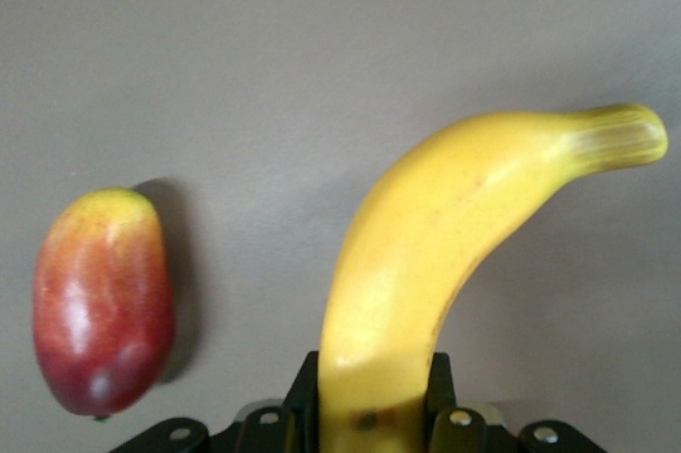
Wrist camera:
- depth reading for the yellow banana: 12.2 centimetres.
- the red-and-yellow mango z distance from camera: 23.2 centimetres.
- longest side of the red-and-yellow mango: 11.3 centimetres.
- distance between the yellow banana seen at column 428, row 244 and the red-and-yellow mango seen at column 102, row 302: 19.0 centimetres.
